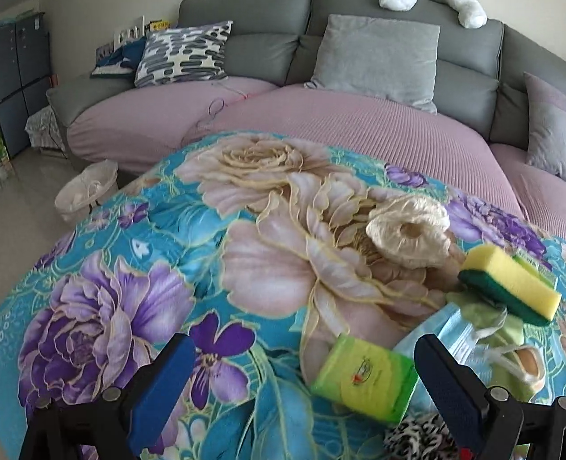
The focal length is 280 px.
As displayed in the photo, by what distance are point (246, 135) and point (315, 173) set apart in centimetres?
17.6

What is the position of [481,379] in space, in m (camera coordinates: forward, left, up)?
(0.146, -0.152, -0.112)

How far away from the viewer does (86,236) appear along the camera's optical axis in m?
0.268

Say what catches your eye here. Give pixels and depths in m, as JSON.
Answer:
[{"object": "grey sofa", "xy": [260, 51], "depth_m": 0.962}, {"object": "green packet", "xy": [365, 379], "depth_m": 0.145}]

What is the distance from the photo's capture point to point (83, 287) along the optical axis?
0.703 ft

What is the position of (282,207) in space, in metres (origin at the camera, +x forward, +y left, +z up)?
(0.305, 0.001, 0.026)

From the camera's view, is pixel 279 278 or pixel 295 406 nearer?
pixel 295 406

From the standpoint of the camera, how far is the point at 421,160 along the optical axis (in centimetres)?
44.0

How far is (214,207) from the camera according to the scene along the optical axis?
0.294m

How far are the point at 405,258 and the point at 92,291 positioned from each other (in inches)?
11.88

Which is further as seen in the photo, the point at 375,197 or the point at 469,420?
the point at 375,197

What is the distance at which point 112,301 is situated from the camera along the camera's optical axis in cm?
21.0

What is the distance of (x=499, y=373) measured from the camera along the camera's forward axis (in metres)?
0.144

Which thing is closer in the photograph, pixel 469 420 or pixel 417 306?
pixel 469 420

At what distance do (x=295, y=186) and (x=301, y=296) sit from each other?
0.158 m

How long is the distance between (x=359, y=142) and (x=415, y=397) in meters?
0.435

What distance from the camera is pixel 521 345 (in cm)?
15.0

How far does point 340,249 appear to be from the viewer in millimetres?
263
